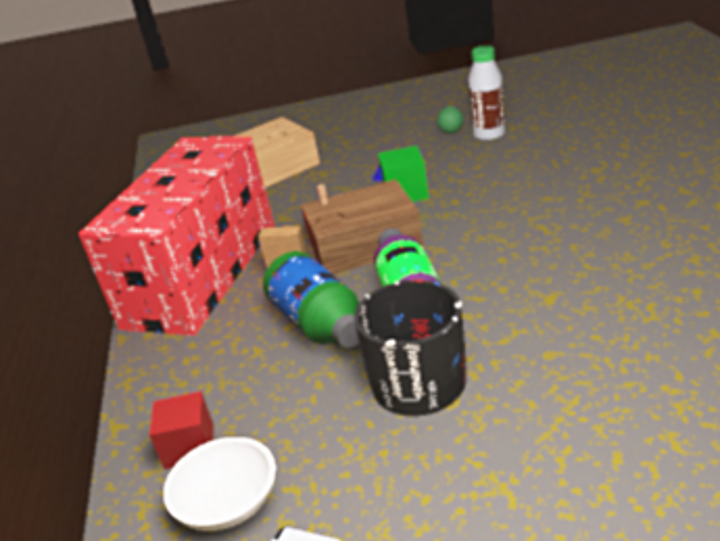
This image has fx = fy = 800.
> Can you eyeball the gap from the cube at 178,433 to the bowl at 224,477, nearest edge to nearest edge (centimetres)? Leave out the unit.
1.1
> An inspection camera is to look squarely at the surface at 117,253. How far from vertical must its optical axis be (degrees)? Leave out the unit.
90
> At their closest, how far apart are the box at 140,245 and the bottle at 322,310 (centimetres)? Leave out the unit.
7.0
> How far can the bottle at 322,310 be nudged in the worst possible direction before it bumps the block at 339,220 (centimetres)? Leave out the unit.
2.6
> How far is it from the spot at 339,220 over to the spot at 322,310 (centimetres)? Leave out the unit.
18.0
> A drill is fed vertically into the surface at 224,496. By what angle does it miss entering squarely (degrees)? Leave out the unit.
0
